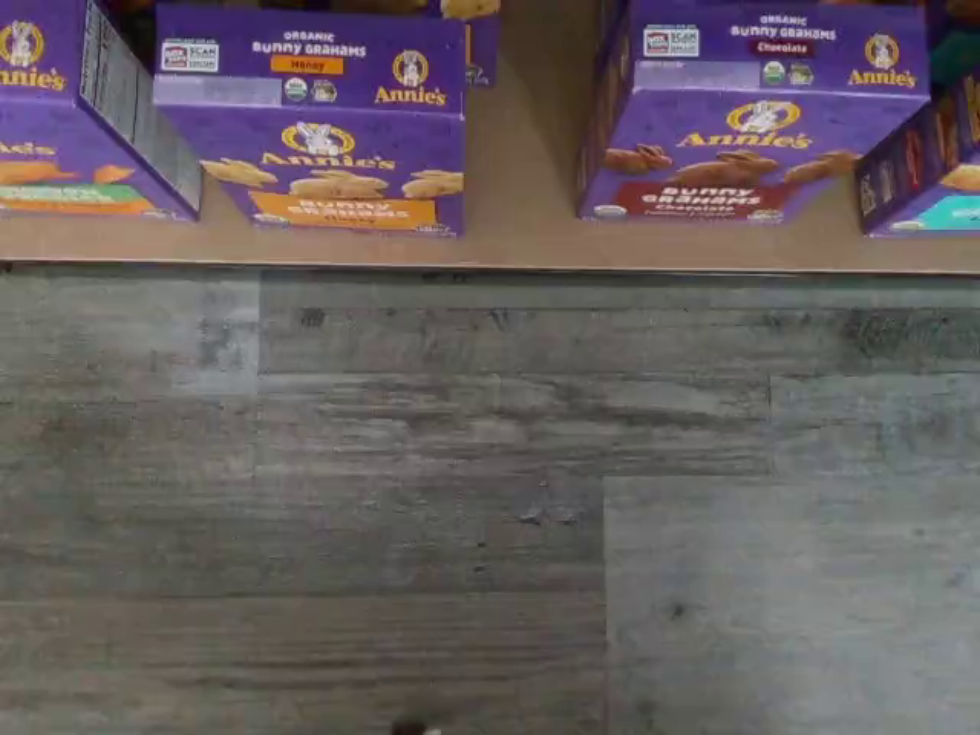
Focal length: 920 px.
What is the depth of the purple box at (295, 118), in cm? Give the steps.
Physical size ≈ 13.1 cm
Endpoints: (168, 111), (463, 128)
Size in pixels = √((463 - 168)² + (128 - 111)²) = 295 px
Depth = focal length × physical size / size in pixels = 920 × 13.1 / 295 = 40.9 cm
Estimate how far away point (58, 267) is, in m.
0.66
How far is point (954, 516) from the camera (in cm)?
67.1
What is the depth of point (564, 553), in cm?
65.5
